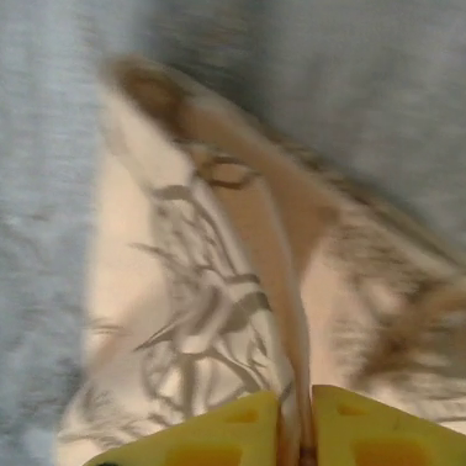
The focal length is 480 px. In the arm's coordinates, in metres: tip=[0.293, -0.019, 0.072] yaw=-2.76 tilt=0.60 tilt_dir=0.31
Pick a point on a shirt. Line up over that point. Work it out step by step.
Shirt: at (194, 291)
Where the gripper would land: (403, 293)
Gap right in the picture ≈ -0.077 m
Gap up in the picture ≈ -0.020 m
Picture right, in the arm's axes = (cos(yaw), sin(yaw)) = (cos(-2.76), sin(-2.76)) = (-0.928, -0.372)
Picture up, in the arm's axes = (-sin(yaw), cos(yaw)) = (0.372, -0.928)
Move = gap right × picture right + gap up × picture up = -0.077 × (-0.928, -0.372) + (-0.020) × (0.372, -0.928) = (0.064, 0.047) m
Goal = tip + move = (0.293, -0.019) + (0.064, 0.047) = (0.357, 0.028) m
Distance to move = √(0.064² + 0.047²) = 0.079 m
Lined up before moving (within 0.02 m)? 0.079 ≥ 0.02, so no
